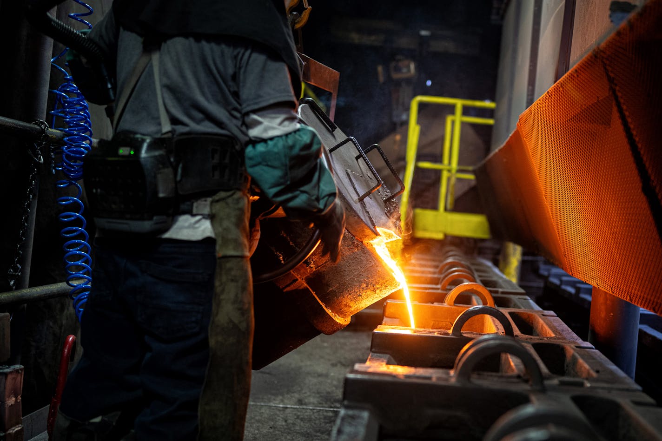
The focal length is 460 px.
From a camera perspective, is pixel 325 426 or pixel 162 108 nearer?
pixel 162 108

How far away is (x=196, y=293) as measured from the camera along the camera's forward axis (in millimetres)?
1248

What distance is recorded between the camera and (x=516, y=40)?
425 cm

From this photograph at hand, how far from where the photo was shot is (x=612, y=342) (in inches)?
72.7

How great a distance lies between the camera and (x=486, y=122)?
5500 mm

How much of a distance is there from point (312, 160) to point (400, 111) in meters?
6.18

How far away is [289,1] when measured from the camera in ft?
4.77

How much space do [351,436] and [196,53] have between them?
1054mm

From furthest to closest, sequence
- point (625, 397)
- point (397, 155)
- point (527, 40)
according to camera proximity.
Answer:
point (397, 155) > point (527, 40) > point (625, 397)

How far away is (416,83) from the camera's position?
7.37 meters

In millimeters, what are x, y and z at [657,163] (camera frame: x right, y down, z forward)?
(763, -133, 1075)

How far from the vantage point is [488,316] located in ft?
6.01

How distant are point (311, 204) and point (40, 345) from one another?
1673 millimetres

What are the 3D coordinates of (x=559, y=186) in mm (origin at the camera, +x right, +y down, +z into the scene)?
(937, -139, 1889)

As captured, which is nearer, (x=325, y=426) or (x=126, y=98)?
(x=126, y=98)

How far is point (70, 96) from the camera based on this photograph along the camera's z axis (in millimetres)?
2172

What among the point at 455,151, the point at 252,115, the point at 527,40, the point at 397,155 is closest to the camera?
the point at 252,115

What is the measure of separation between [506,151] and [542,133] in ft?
3.06

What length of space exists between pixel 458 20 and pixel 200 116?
6.95m

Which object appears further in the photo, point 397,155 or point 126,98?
point 397,155

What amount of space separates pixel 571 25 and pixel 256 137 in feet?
5.61

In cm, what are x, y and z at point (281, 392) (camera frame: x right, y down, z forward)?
(-32, 109, 290)

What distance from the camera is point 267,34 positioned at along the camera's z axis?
1.27 metres
